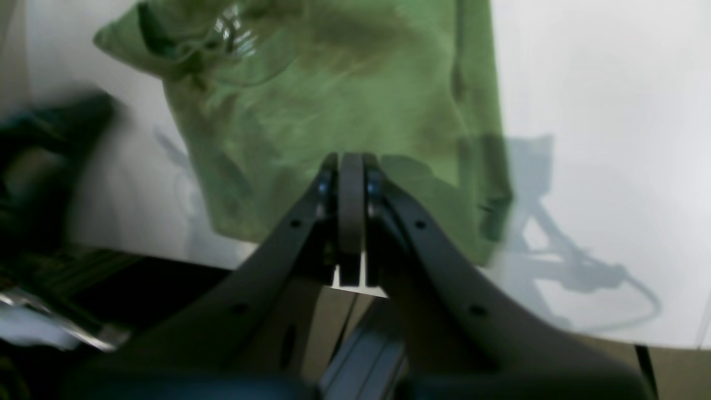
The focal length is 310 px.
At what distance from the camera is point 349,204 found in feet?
0.303

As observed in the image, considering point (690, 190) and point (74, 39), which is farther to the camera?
point (74, 39)

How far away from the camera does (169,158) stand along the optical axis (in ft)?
1.046

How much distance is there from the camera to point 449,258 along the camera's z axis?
0.070 m

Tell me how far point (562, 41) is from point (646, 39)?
32 mm

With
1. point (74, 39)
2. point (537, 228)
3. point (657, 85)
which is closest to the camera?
point (657, 85)

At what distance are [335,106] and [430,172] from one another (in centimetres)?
7.7

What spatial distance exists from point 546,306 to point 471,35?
173 mm

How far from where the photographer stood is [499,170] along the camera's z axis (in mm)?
180

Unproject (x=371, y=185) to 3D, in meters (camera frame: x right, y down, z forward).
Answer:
(0.005, -0.005, 0.096)

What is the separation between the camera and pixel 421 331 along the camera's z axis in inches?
2.75

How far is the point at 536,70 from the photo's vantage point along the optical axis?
0.154m

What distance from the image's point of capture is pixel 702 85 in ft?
0.424

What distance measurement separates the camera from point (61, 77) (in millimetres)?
354

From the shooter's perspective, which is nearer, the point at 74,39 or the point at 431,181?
the point at 431,181

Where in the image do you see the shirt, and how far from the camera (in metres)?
(345, 94), 0.205 metres

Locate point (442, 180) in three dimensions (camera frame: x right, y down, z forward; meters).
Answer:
(0.056, -0.013, 0.197)

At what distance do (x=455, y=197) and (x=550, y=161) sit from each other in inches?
2.20
